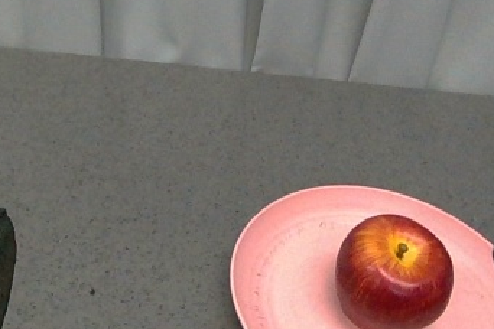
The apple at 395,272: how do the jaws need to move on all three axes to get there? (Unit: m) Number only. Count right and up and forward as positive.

[+0.123, -0.210, +0.205]

